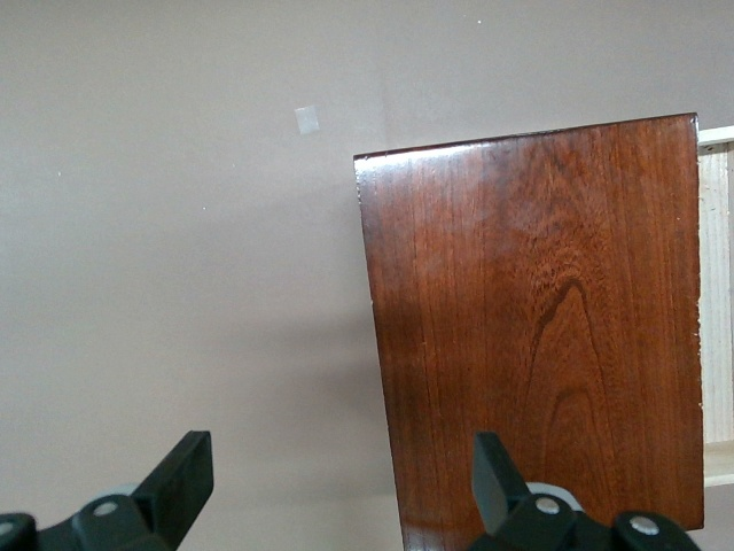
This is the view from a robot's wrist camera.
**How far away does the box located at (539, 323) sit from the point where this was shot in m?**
0.348

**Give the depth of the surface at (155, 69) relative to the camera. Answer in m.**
0.526

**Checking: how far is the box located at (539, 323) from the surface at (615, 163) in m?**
0.132

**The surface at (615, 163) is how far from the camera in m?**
0.329

